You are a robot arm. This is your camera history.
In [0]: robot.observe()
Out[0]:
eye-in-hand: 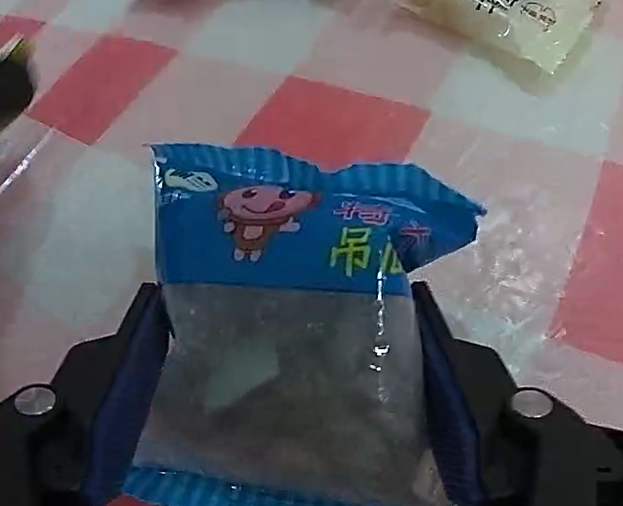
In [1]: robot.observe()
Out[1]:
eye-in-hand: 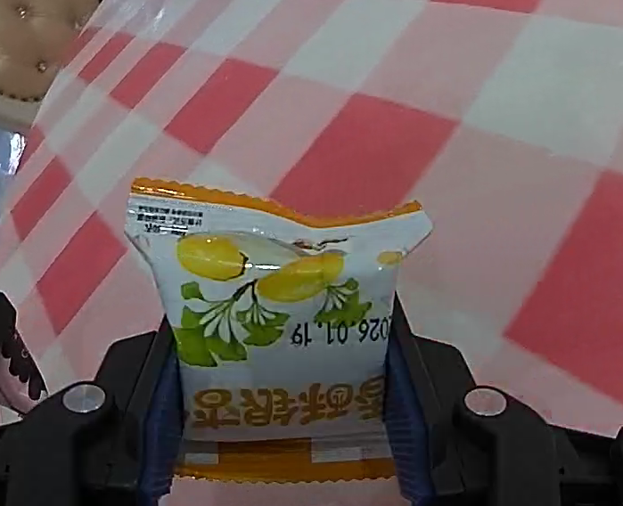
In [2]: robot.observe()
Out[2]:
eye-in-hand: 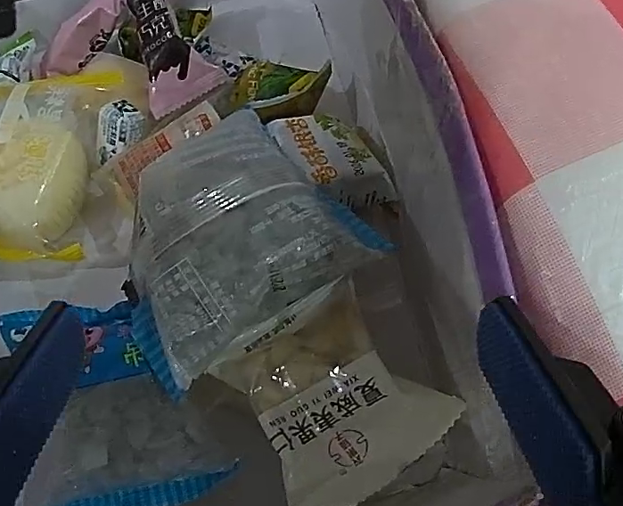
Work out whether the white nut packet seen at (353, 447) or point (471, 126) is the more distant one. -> The white nut packet seen at (353, 447).
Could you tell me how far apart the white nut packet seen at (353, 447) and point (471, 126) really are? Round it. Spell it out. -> Eleven centimetres.
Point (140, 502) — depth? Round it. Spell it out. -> Eighteen centimetres.
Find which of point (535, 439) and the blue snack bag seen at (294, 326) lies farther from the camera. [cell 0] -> The blue snack bag seen at (294, 326).
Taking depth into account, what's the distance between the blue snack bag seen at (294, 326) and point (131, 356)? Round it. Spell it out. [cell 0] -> Three centimetres.
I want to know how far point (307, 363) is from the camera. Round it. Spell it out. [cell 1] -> Ten centimetres.
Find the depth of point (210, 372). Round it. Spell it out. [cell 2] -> Nineteen centimetres.
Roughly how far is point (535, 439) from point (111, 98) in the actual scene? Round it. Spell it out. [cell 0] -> Twenty centimetres.
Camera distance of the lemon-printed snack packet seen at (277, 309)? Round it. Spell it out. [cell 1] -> Ten centimetres.
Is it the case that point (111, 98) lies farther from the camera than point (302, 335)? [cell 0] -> Yep.
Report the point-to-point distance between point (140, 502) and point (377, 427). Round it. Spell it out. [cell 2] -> Nine centimetres.
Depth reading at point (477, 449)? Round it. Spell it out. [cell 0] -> Eight centimetres.
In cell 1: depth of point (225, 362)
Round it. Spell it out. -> Ten centimetres.
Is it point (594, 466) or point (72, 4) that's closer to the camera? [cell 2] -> Point (594, 466).
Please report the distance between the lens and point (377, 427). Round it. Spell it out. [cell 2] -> Eighteen centimetres.
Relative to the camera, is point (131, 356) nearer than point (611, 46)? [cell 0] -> Yep.
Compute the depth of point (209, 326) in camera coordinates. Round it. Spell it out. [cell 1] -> Ten centimetres.
